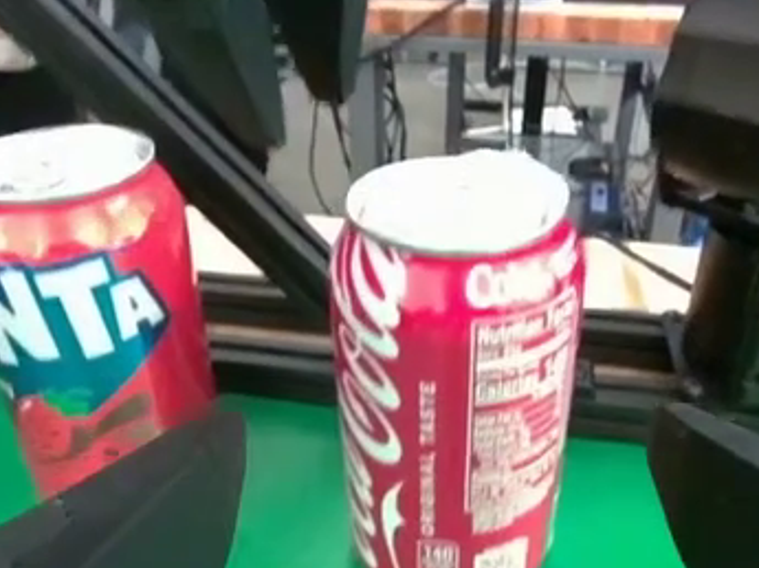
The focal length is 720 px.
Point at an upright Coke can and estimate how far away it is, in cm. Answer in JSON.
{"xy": [454, 377], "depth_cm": 16.5}
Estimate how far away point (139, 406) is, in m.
0.214
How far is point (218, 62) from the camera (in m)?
0.132
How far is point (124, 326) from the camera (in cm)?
19.9
